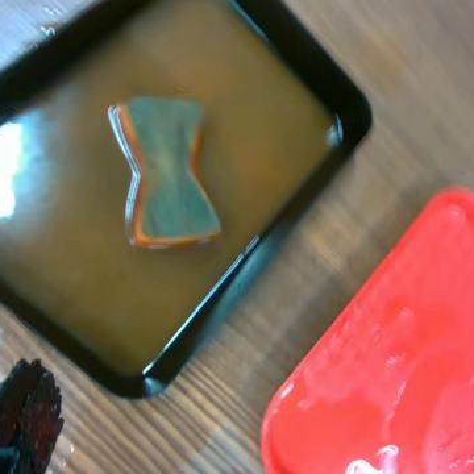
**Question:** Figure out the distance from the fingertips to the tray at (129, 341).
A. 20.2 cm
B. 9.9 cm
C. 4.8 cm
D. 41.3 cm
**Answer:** A.

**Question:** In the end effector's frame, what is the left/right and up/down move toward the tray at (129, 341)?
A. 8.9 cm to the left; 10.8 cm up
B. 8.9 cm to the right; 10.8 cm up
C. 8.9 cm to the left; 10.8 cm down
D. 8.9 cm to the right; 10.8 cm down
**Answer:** C.

